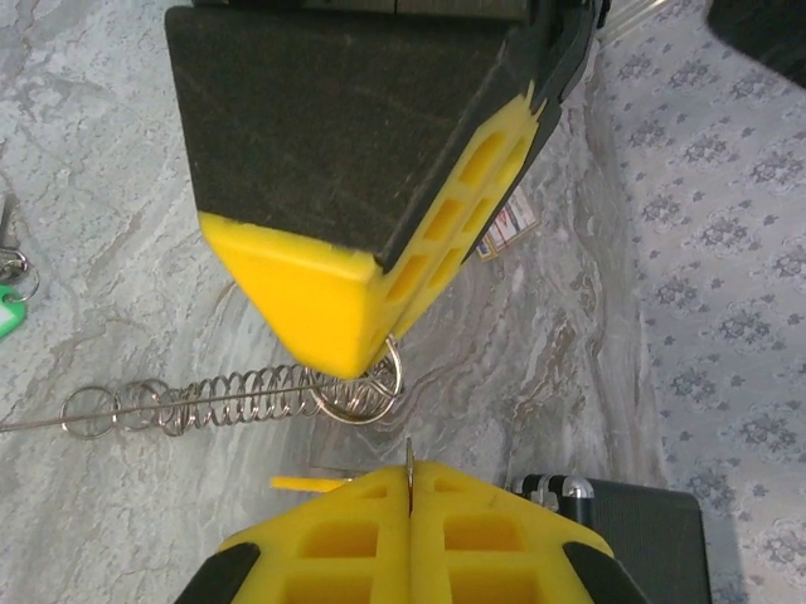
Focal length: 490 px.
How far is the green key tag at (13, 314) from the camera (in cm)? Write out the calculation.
Actual size ≈ 1.7 cm
Endpoints: (13, 290), (13, 330)
Size in the image = 330 − 290 = 40 px
Depth = focal length × actual size ÷ size in the image = 490 × 1.7 ÷ 40 = 20.8 cm
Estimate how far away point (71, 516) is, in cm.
20.5
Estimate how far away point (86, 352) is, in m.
0.22
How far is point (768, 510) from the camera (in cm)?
50.6
